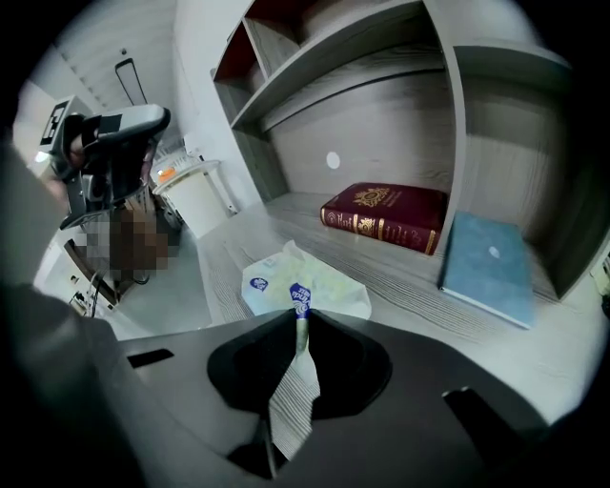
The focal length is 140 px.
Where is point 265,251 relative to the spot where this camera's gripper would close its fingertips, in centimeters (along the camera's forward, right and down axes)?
(21.2, -8.4, -3.2)

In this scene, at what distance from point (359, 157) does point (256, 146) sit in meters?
0.42

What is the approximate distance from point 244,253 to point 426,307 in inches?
14.20

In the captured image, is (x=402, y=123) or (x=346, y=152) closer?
(x=402, y=123)

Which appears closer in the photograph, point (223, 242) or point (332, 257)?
point (332, 257)

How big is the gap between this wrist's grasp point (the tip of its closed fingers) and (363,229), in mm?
193

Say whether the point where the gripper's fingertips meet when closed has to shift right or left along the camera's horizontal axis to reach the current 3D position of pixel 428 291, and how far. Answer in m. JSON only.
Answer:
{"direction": "right", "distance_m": 0.160}

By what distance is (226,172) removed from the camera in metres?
1.23

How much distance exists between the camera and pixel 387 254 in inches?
8.23

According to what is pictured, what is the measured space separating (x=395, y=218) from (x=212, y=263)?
0.43m

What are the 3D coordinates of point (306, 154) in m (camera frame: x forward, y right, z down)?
(0.439, 0.002, -0.291)

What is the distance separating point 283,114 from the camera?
379mm

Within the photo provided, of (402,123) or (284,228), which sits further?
(284,228)

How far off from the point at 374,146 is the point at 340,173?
13.0 centimetres

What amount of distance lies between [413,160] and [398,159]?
0.103ft

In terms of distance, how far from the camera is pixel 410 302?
142mm

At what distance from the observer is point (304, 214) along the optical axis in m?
0.41

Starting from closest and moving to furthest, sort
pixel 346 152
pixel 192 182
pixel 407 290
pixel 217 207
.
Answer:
pixel 407 290
pixel 346 152
pixel 192 182
pixel 217 207

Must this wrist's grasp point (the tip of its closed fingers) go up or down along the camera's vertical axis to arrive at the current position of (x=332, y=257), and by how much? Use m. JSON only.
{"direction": "up", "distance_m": 0.026}

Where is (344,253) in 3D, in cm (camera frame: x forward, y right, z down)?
(24.2, 6.7, 1.9)

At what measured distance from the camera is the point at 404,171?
26.2cm

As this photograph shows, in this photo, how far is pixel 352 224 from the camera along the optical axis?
26.0cm

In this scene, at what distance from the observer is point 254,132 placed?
47.9 cm

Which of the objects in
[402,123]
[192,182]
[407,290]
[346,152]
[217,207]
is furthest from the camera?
[217,207]

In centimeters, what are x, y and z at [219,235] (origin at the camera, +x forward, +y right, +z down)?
(48.2, -31.5, -2.2)

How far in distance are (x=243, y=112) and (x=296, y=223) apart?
0.38m

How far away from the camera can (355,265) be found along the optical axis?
0.21 m
